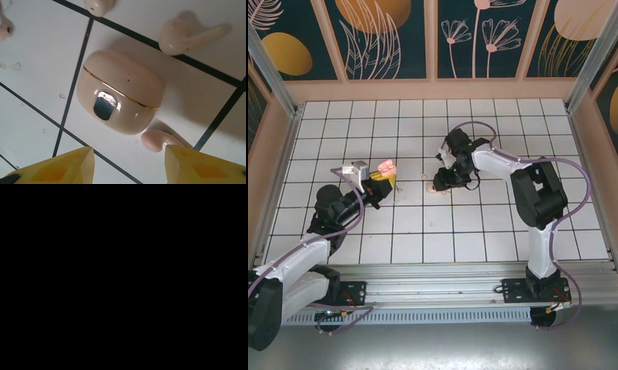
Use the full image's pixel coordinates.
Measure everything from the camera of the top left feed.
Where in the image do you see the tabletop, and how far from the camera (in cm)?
(36, 79), 15.8 cm

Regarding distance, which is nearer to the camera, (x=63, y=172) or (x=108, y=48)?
(x=63, y=172)

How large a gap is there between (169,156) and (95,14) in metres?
0.091

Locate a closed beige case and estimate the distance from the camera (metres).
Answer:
(121,93), 0.097 metres

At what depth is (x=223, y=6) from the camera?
8.6 centimetres

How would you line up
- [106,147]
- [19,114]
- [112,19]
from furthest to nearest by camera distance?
[19,114], [106,147], [112,19]

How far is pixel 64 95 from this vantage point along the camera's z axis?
0.148m

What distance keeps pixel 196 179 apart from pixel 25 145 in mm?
191

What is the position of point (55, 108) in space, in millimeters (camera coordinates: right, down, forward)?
(-59, 15, 157)

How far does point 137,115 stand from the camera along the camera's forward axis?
9.9cm

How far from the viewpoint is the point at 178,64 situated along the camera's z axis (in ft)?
0.337

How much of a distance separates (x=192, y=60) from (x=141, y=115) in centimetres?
4.2

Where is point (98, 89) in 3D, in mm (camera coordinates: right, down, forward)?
(-14, -2, 103)

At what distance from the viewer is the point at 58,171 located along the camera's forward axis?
70 millimetres

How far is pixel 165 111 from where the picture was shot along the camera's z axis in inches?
4.48

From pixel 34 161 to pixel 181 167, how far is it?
0.593 feet

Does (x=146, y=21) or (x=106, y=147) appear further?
(x=106, y=147)

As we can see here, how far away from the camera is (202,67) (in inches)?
3.83

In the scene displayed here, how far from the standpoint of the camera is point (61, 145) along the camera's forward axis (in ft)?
0.547
